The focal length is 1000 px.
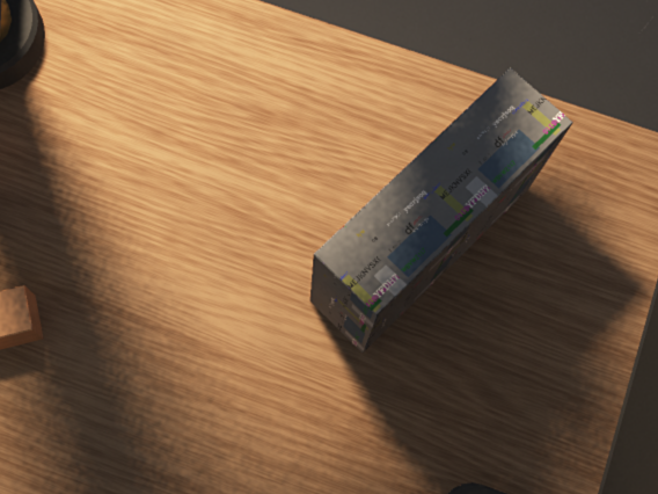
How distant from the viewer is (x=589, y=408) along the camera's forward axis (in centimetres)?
84.1

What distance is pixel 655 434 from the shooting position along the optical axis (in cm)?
61.3

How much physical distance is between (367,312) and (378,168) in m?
0.21

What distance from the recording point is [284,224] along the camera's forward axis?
0.88 metres

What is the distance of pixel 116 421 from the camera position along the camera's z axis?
82.4cm

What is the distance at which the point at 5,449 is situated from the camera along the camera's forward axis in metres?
0.81

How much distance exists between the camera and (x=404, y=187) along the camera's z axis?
73.4cm

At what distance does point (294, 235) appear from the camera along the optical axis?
2.869 ft

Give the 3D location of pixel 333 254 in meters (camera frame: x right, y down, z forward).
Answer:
(0.003, 0.005, 0.718)

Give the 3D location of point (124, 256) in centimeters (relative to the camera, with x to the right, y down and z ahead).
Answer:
(-17.7, 0.9, 86.4)

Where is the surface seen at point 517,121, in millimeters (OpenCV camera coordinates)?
(140, -93, 752)

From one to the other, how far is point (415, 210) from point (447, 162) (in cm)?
4.4

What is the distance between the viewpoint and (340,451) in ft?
2.70

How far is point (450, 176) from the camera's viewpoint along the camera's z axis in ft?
2.42
